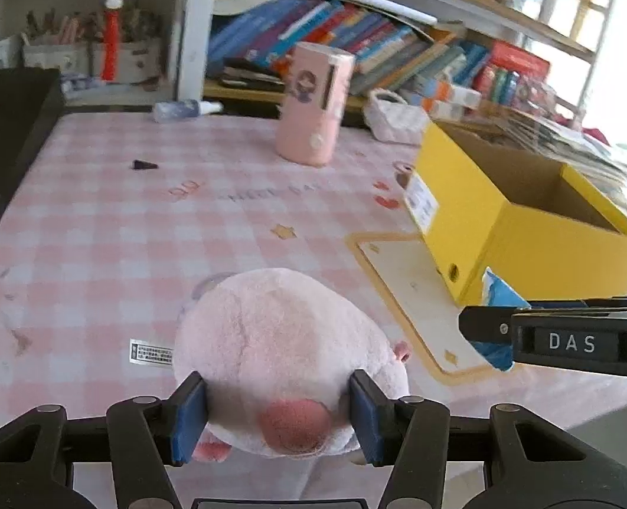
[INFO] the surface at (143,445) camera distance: 7.6 cm.
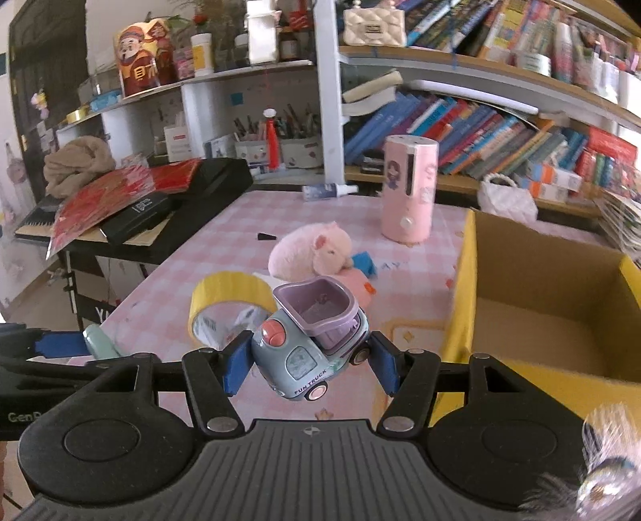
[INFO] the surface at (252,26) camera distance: 44.0 cm.
